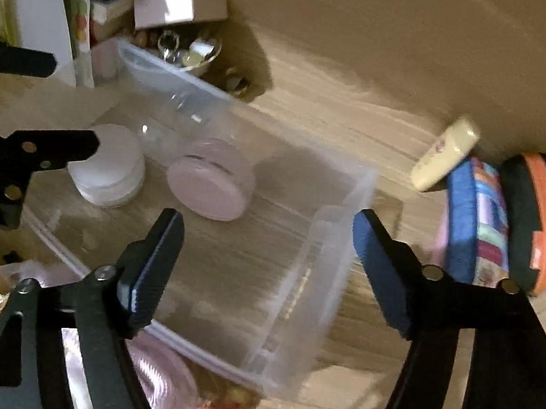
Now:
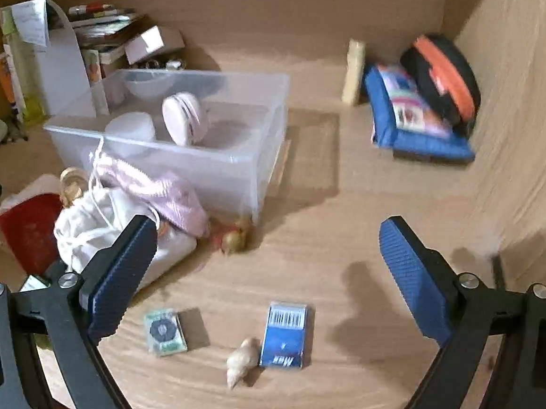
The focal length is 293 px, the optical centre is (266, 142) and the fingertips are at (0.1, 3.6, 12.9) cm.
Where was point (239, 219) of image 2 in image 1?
[241, 389]
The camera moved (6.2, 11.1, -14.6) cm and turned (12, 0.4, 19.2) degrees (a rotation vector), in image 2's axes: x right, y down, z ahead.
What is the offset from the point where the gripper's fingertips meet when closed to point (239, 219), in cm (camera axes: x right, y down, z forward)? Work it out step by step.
Same point in image 1: (241, 389)
Lens distortion: too large to triangulate
Depth ≈ 24.4 cm
Right of the camera ≈ -2.3 cm
Down from the camera ≈ 6.6 cm
Offset = (right, down, depth) - fingertips = (-2.3, 6.6, 24.4) - (0.1, 3.6, 12.9) = (-2.4, 3.0, 11.5) cm
Between the fingers? no
